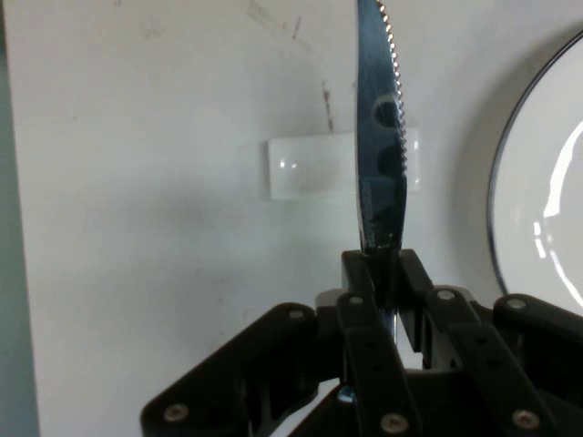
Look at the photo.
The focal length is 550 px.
* **the spot at <528, 187> vs the spot at <367, 262> nearer camera:** spot at <367, 262>
* **depth at the spot at <322, 160> (centimeters):** 26
* **closest between the spot at <181, 396> and the spot at <259, 48>:** spot at <181, 396>
* **distance from camera to the spot at <547, 260> (centimeters):** 25
* **the spot at <458, 39> camera range (centimeters):** 26
* **point-to-point distance the spot at <259, 48>–the spot at <458, 39> (centimeters):** 10
* **3D dist the spot at <528, 187> to the spot at <367, 262> (centimeters):** 10
* **dist the spot at <181, 396> to the spot at <547, 260> (centimeters):** 20
